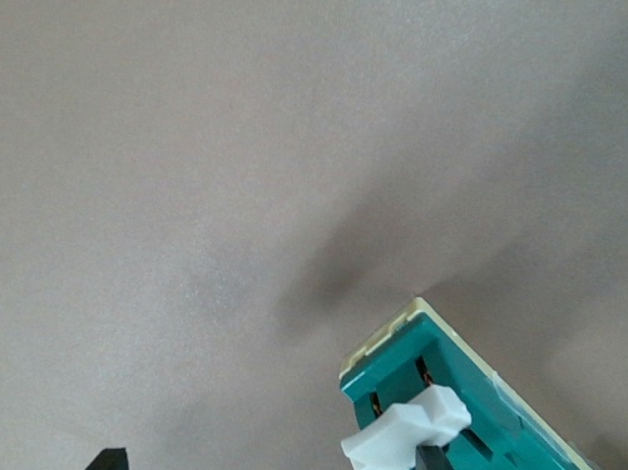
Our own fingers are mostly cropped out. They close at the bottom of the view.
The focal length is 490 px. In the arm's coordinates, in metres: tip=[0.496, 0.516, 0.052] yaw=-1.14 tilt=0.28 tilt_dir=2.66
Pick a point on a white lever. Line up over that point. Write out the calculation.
White lever: at (400, 438)
Going straight down, the gripper lands at: (304, 380)
Error right in the image ~ 0.042 m
Error up in the image ~ 0.017 m, after correcting for the viewing angle (in raw pixels, the point is below the landing spot)
Image right, in the arm's axes = (cos(yaw), sin(yaw)) = (cos(-1.14), sin(-1.14)) = (0.418, -0.909)
Image up, in the arm's axes = (-sin(yaw), cos(yaw)) = (0.909, 0.418)
Move = error right * image right + error up * image up = 0.042 * (0.418, -0.909) + 0.017 * (0.909, 0.418) = (0.033, -0.031) m
Target = tip + move = (0.496, 0.516) + (0.033, -0.031) = (0.529, 0.485) m
Length of the move = sqrt(0.033**2 + (-0.031)**2) = 0.045 m
Lined up before moving (within 0.02 m)? 0.045 >= 0.02, so no
